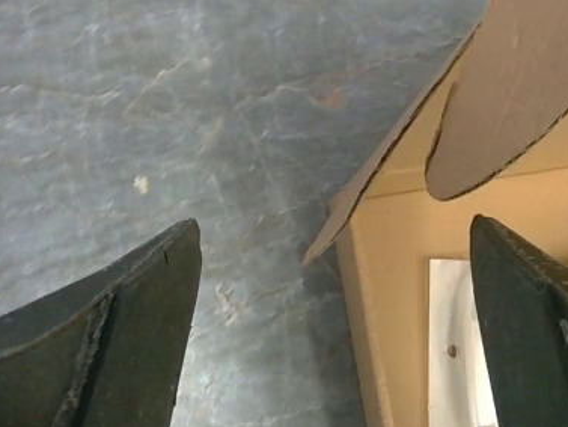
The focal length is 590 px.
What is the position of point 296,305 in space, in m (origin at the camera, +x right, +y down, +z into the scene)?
(0.008, 0.054, 0.357)

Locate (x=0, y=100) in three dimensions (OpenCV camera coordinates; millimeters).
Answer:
(-163, -66, 352)

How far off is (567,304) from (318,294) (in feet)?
0.894

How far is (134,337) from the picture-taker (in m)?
0.108

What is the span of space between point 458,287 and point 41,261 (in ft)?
0.787

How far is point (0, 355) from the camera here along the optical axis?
0.243ft

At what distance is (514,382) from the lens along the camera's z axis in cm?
11.5

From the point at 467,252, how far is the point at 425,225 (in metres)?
0.032

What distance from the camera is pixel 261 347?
0.352m

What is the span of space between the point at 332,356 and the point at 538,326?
265 mm

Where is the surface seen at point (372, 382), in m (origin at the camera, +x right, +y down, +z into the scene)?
(0.046, 0.085, 0.304)

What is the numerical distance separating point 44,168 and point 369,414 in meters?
0.228

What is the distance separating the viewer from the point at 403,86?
380 mm

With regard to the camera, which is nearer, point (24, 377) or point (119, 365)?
point (24, 377)

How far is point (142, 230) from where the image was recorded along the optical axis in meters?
0.352

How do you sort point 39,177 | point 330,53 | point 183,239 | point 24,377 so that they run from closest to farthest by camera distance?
point 24,377
point 183,239
point 39,177
point 330,53

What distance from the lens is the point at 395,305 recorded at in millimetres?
362

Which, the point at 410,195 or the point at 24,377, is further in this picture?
the point at 410,195

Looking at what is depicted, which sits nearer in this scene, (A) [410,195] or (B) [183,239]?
(B) [183,239]

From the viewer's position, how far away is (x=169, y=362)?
5.13 inches

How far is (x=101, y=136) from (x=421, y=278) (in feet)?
0.691

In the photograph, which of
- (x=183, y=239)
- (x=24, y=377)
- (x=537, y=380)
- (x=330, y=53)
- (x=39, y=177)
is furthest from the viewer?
(x=330, y=53)

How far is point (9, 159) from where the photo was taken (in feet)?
1.144
